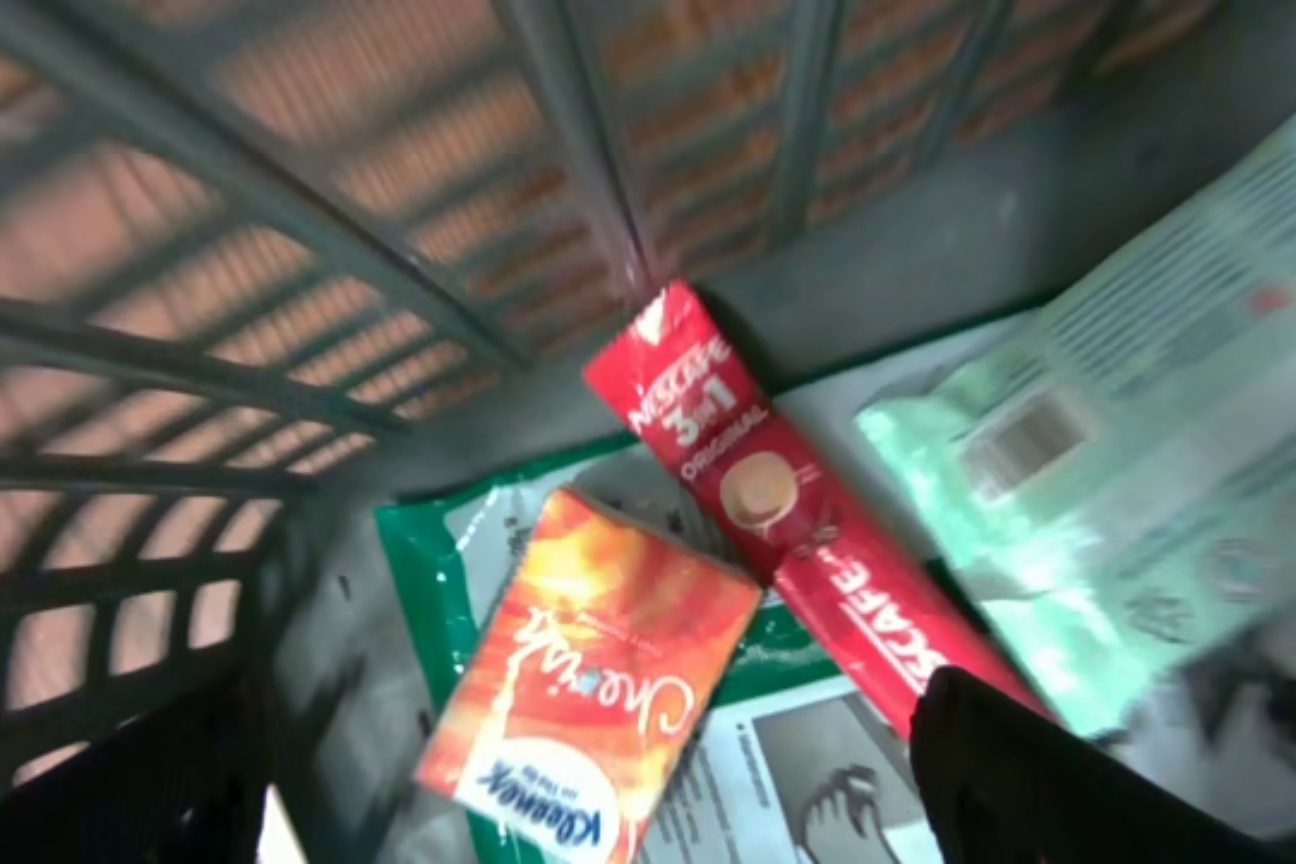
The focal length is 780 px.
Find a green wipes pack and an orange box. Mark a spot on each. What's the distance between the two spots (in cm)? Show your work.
Green wipes pack: at (1117, 459), depth ≈ 16.8 cm
Orange box: at (620, 620), depth ≈ 16.7 cm
Difference in the image plane ≈ 11.4 cm
Depth difference = 16.8 - 16.7 = 0.1 cm
Straight-line distance = √(difference in the image plane² + depth difference²) = √(11.4² + 0.1²) = 11.4 cm
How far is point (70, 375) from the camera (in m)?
0.108
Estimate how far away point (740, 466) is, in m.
0.183
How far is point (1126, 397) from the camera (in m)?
0.169
